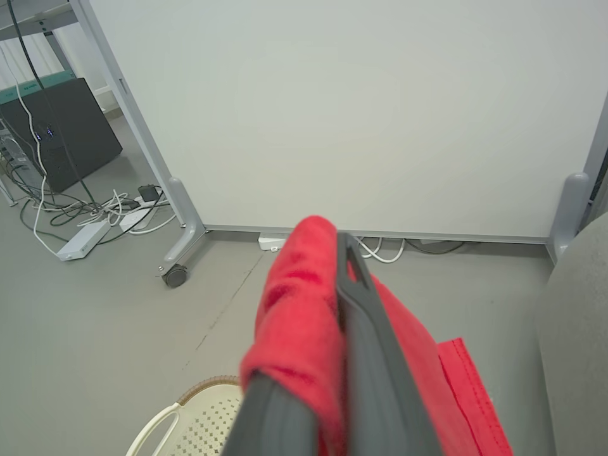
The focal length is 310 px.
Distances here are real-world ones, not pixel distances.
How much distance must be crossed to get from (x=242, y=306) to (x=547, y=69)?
2.537 feet

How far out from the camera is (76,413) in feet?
2.119

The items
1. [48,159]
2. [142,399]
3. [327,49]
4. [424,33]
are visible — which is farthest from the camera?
[48,159]

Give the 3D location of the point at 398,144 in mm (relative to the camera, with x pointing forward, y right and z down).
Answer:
(610, 190, -171)

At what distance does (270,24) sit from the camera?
1.827 ft

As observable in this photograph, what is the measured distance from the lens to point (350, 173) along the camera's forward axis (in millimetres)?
690

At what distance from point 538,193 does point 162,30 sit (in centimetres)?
82.8

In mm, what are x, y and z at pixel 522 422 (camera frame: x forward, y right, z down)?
(438, 341, 305)

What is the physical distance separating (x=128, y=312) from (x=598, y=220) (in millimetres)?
1001

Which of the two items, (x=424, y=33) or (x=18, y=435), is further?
(x=18, y=435)

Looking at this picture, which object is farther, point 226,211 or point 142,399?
point 226,211

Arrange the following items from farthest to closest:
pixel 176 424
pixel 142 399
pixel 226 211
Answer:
pixel 226 211 → pixel 142 399 → pixel 176 424

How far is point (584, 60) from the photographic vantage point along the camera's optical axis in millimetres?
420

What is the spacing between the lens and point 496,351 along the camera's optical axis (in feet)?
1.753

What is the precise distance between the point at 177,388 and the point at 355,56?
28.49 inches

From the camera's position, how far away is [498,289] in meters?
0.638

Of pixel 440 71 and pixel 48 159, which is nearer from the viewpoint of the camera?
pixel 440 71

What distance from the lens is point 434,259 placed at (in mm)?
751

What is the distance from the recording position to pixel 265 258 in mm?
898

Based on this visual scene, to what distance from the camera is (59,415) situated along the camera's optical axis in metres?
0.650

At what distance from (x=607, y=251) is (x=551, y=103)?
31.2cm

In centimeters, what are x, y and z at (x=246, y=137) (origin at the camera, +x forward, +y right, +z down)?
(72.6, -13.4, -20.9)

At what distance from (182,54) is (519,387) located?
0.896m
